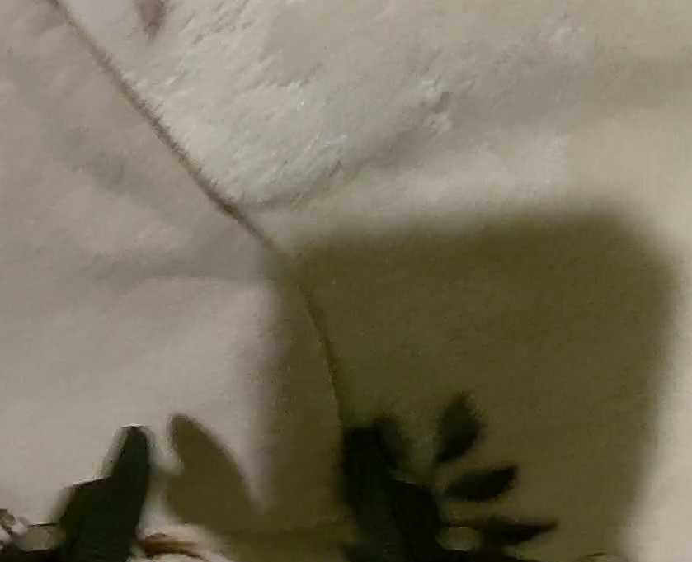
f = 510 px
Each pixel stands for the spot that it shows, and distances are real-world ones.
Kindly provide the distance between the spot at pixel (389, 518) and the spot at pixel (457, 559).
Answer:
approx. 1.6 centimetres
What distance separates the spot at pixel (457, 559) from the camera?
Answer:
approx. 7.5 centimetres
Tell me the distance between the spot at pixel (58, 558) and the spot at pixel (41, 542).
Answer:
approx. 0.8 centimetres
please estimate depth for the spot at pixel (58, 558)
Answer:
approx. 6.3 centimetres
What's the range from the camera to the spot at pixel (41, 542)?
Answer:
approx. 6.8 centimetres
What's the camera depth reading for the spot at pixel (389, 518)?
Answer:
approx. 8.7 centimetres
